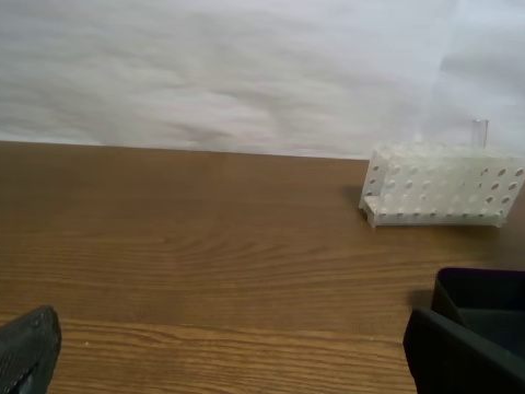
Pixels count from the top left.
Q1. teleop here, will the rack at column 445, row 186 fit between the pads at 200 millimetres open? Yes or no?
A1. Yes.

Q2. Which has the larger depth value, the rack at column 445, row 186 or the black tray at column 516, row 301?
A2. The rack.

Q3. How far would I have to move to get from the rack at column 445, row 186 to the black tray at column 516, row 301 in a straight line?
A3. About 0.153 metres.

